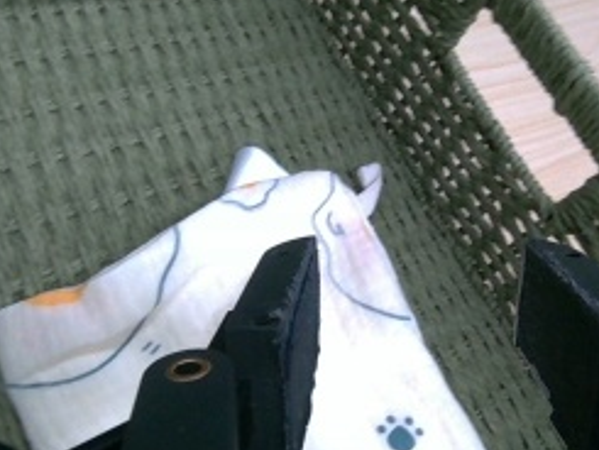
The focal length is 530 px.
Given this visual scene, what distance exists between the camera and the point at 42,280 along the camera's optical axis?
0.21 m

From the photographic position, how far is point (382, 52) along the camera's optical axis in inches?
10.76

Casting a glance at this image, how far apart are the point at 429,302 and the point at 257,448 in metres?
0.19

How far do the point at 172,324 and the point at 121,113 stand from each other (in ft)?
0.36

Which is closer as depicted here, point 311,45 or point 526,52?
point 526,52

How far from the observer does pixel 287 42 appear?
0.987 ft

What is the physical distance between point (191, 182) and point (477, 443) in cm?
16.8

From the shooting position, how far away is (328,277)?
0.22m

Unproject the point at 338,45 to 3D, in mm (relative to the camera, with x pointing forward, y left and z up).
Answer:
(306, -23, 102)

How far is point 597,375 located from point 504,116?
0.948 feet

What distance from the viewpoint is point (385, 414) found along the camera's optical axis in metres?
0.20

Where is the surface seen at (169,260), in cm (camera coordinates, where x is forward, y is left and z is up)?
(20.0, 4.6, -1.3)

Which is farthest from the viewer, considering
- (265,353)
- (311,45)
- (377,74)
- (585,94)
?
(311,45)

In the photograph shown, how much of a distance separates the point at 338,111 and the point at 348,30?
46 mm

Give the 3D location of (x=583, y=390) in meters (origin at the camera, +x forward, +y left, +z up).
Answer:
(0.073, -0.042, -0.025)

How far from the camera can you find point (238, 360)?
7.3 cm

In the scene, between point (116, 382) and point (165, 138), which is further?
point (165, 138)

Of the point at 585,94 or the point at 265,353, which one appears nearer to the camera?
the point at 265,353

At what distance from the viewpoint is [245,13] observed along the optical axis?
30.3cm

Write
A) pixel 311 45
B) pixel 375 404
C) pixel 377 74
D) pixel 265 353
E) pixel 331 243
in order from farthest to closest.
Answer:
pixel 311 45, pixel 377 74, pixel 331 243, pixel 375 404, pixel 265 353

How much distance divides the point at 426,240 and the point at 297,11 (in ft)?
0.51

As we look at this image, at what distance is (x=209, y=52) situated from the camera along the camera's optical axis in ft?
0.93

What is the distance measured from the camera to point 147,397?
0.07m
